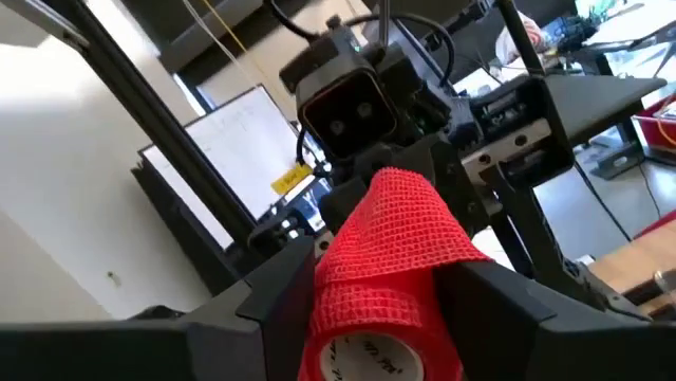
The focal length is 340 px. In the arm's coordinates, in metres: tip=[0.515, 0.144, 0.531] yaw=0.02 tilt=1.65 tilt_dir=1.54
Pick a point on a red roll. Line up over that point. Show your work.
Red roll: pixel (386, 233)
Spot straight below the gripper: (376, 249)
Offset right in the picture: about 0.006 m
Offset up in the picture: about -0.006 m (measured in the arm's xy plane; from this camera angle, the point appears above the landing spot)
Picture right, in the arm's axes = (cos(yaw), sin(yaw)) = (cos(0.02), sin(0.02)) = (1.000, 0.020)
Picture up, in the arm's axes = (-sin(yaw), cos(yaw)) = (-0.020, 1.000)
Move = offset right * picture right + offset up * picture up = 0.006 * (1.000, 0.020) + (-0.006) * (-0.020, 1.000) = (0.006, -0.006) m
New position = tip + move = (0.515, 0.144) + (0.006, -0.006) = (0.521, 0.138) m
Distance to move = sqrt(0.006^2 + (-0.006)^2) = 0.008 m
Lined up to begin with (within 0.02 m)? 0.008 < 0.02, so yes
